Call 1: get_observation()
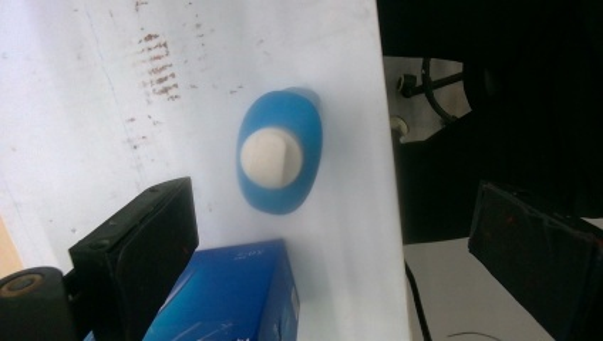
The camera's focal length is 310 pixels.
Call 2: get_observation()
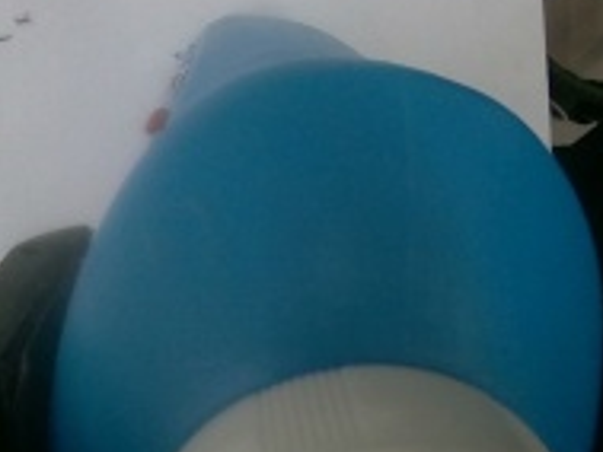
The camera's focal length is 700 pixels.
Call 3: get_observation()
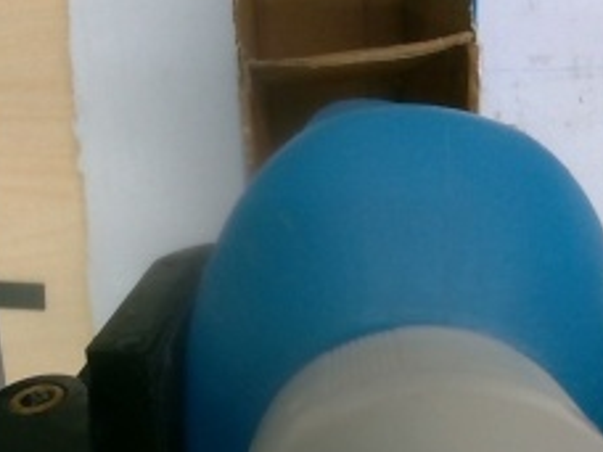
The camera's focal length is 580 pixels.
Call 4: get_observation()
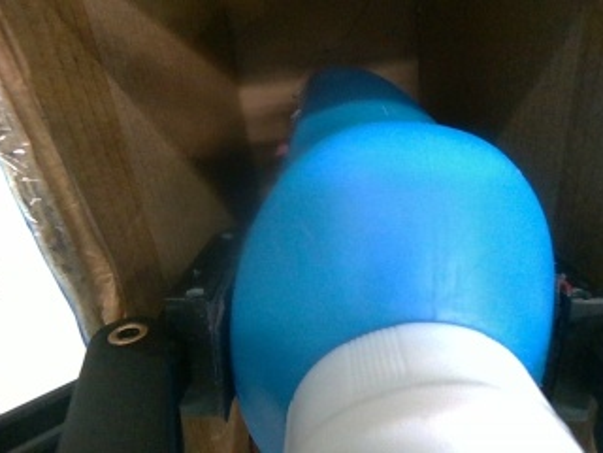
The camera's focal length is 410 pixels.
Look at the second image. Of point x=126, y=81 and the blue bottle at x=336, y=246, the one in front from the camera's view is the blue bottle at x=336, y=246.
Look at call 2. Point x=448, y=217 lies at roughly 6.7 centimetres from the camera.
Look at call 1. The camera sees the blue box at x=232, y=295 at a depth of 29.3 centimetres.
